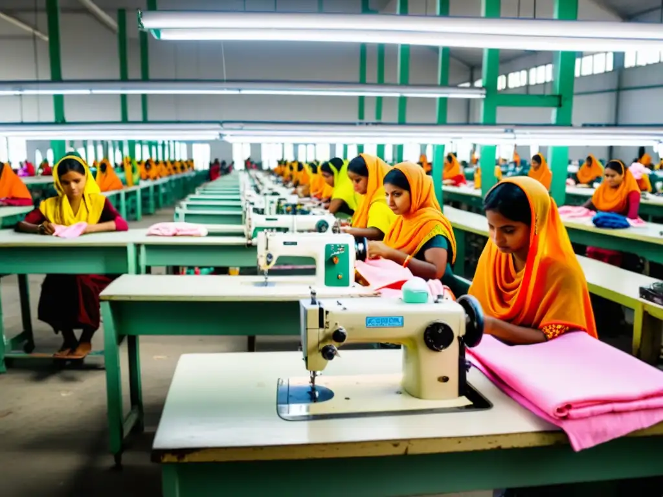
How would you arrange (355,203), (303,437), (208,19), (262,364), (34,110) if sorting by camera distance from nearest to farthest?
(303,437) < (262,364) < (208,19) < (355,203) < (34,110)

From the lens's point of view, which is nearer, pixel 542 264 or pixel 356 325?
pixel 356 325

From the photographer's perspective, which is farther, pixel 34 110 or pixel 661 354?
pixel 34 110

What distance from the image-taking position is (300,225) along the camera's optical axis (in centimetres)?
353

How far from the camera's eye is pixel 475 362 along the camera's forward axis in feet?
5.72

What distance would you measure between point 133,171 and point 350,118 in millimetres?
10891

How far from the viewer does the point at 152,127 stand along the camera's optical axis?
14.6 feet

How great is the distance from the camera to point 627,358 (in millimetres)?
1599

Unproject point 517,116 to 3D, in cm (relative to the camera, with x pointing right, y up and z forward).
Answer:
(612, 433, 2011)

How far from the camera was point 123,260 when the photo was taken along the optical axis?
3977mm

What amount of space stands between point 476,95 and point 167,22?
142 inches

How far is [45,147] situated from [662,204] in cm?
2068

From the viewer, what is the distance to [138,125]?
4.52 meters

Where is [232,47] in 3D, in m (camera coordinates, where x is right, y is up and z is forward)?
(-3.35, 6.82, 20.75)

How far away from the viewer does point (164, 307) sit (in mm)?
2834

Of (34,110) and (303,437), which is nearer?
(303,437)

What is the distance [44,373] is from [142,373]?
60 cm

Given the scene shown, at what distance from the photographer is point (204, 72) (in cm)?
2081

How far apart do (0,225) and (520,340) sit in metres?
6.00

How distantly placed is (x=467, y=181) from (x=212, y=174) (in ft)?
28.8

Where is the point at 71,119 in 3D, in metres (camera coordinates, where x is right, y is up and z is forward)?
(-8.54, 4.24, 20.08)

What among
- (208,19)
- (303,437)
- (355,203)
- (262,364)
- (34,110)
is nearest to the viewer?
(303,437)

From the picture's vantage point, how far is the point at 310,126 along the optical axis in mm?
4578
